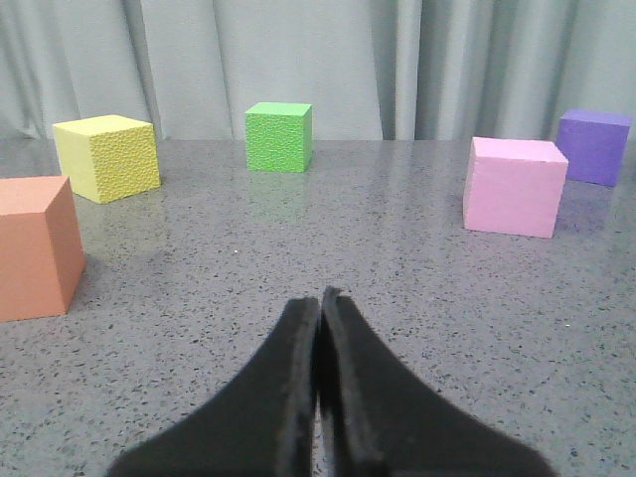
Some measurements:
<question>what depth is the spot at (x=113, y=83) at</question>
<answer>58.9 cm</answer>
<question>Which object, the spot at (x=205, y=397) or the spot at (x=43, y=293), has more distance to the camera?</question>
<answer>the spot at (x=43, y=293)</answer>
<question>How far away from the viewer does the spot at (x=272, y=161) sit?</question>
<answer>50.3 cm</answer>
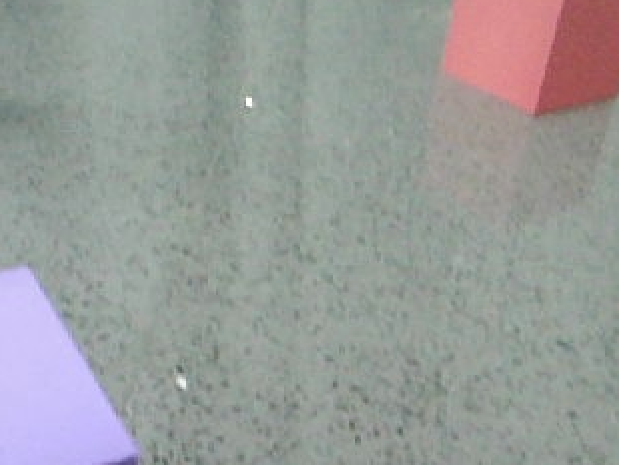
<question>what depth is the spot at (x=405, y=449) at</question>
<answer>25.3 cm</answer>
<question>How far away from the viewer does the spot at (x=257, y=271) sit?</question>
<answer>31.8 cm</answer>
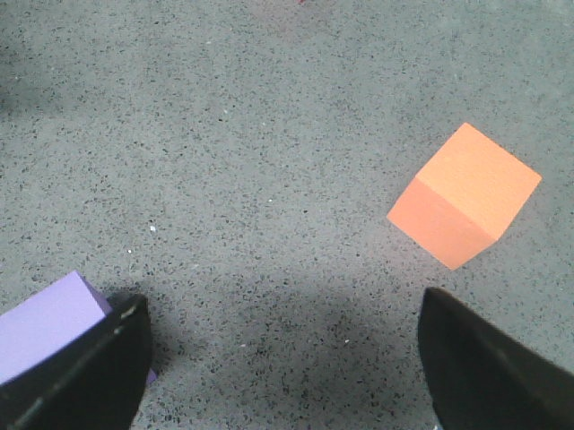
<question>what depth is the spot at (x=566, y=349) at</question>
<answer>29.8 cm</answer>
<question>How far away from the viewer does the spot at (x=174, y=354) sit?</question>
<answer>26.9 cm</answer>
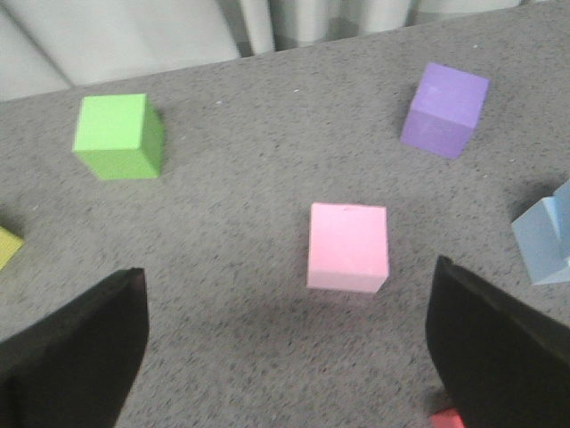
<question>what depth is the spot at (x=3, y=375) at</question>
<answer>6.0 cm</answer>
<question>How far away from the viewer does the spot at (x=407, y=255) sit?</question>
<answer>40.6 cm</answer>
